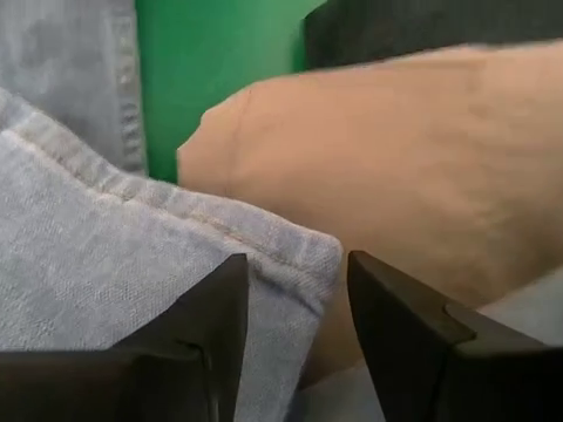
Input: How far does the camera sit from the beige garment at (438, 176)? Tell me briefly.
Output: Approximately 12.1 cm.
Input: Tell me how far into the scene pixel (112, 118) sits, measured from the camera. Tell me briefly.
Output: The depth is 17.6 cm.
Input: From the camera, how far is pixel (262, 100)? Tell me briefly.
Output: That's 13.5 cm.
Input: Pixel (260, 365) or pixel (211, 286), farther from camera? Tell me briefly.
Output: Pixel (260, 365) is the farther one.
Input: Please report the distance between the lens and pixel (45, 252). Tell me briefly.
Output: The camera is 11.1 cm from pixel (45, 252).
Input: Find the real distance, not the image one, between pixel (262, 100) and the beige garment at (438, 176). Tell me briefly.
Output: Looks like 6.4 cm.
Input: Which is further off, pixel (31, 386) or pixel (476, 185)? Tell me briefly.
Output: Pixel (476, 185), I'd say.
